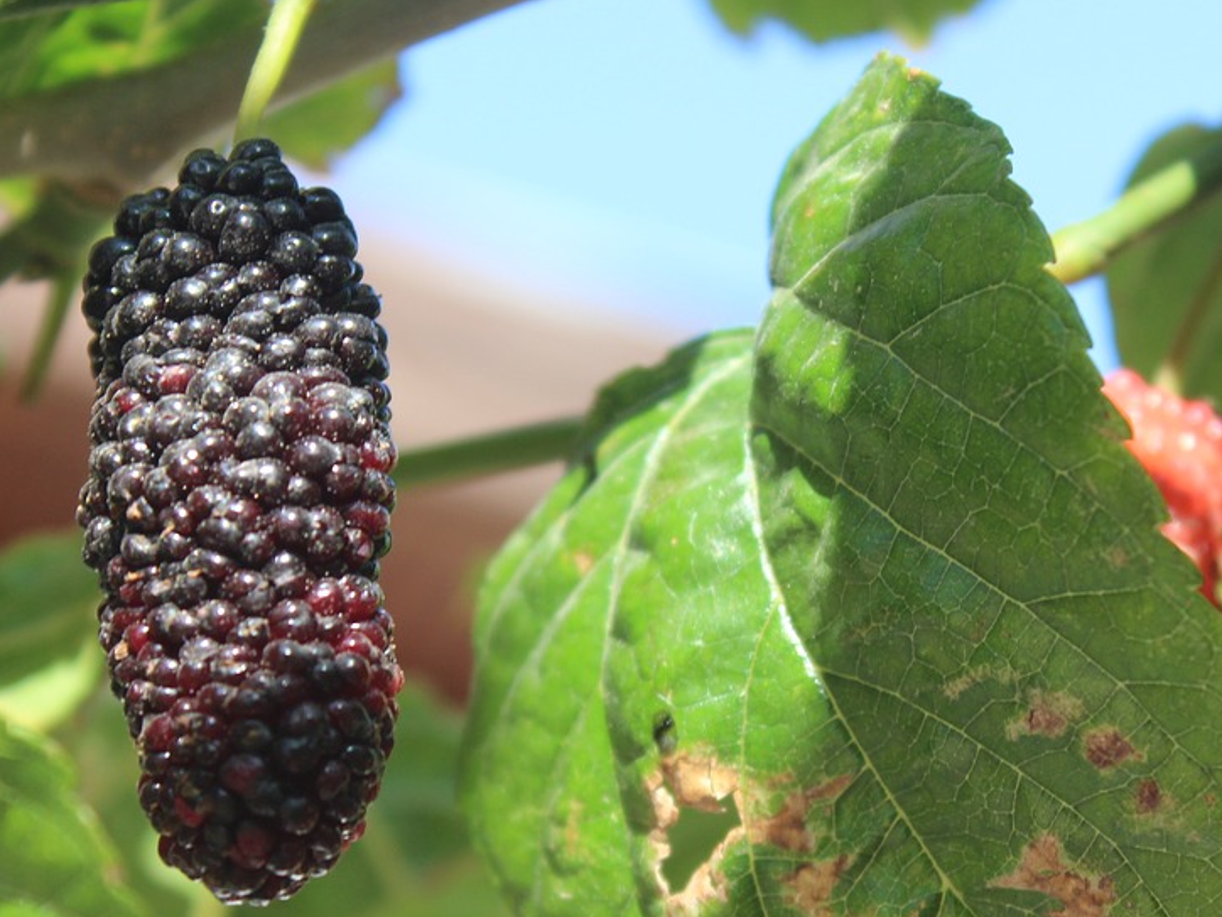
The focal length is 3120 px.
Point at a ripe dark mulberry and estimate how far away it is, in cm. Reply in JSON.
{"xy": [240, 515], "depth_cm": 11.7}
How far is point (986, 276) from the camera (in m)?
0.125
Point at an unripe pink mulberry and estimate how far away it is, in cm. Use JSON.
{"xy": [1187, 468], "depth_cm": 15.7}
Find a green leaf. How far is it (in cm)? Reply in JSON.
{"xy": [871, 676], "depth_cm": 12.7}
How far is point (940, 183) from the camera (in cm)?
12.7
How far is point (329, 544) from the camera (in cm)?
11.8
